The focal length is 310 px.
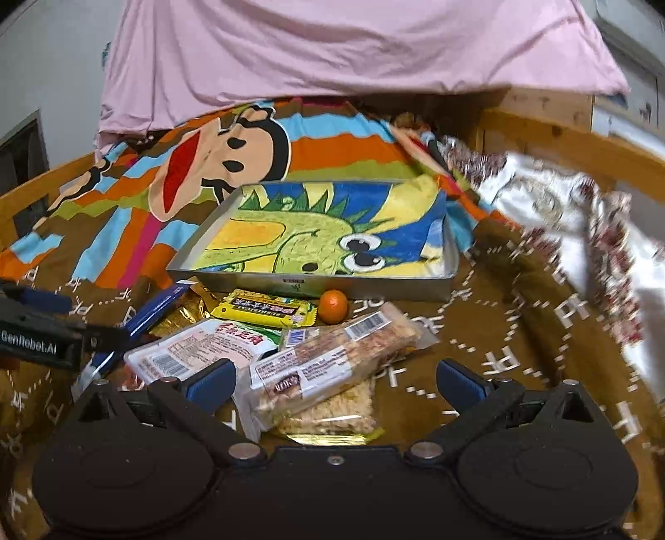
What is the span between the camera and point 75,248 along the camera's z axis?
1.220 feet

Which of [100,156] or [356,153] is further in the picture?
[100,156]

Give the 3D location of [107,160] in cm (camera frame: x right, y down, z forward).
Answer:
(-67.7, -37.3, 67.4)

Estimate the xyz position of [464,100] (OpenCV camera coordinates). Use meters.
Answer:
(0.359, -0.523, 0.707)

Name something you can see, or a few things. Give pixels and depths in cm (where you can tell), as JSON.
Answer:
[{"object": "clear-wrapped oat bar", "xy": [332, 361]}, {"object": "brown bedspread", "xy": [498, 340], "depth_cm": 25.5}]

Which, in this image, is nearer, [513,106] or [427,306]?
[427,306]

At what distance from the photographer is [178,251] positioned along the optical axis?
0.436 meters

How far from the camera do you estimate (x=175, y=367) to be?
0.760ft

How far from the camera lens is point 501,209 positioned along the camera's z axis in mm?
391

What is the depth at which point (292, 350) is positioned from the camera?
210 mm

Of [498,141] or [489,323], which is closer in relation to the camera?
[489,323]

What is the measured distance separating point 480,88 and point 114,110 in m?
1.022

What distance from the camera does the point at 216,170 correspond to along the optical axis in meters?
0.567

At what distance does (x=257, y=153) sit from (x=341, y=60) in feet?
1.070

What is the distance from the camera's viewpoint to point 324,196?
20.56 inches

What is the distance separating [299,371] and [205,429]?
0.139 meters

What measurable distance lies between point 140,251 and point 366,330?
408 millimetres

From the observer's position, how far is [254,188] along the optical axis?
547mm
